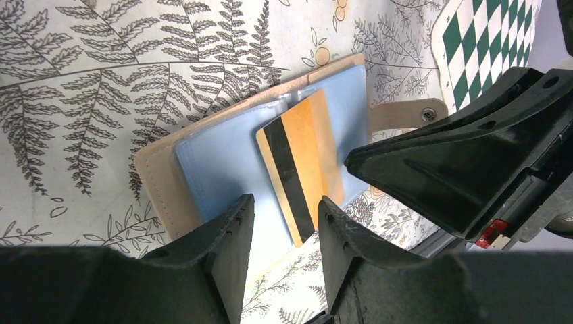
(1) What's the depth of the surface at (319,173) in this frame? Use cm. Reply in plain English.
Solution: The surface at (319,173) has a depth from the camera of 18.2 cm.
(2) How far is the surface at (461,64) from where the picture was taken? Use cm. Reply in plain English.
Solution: The surface at (461,64) has a depth from the camera of 32.3 cm.
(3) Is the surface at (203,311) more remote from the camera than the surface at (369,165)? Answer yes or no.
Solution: no
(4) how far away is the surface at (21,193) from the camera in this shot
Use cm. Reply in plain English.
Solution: The surface at (21,193) lies at roughly 9.3 cm from the camera.
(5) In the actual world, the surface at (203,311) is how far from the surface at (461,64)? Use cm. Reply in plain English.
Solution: The 3D distance between the surface at (203,311) and the surface at (461,64) comes to 36.5 cm.
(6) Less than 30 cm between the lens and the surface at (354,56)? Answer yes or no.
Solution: yes
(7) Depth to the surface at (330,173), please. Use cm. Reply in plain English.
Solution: In camera coordinates, the surface at (330,173) has a depth of 19.0 cm.
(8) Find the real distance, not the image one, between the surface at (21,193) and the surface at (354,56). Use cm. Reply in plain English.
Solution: The segment joining the surface at (21,193) and the surface at (354,56) has a length of 18.1 cm.
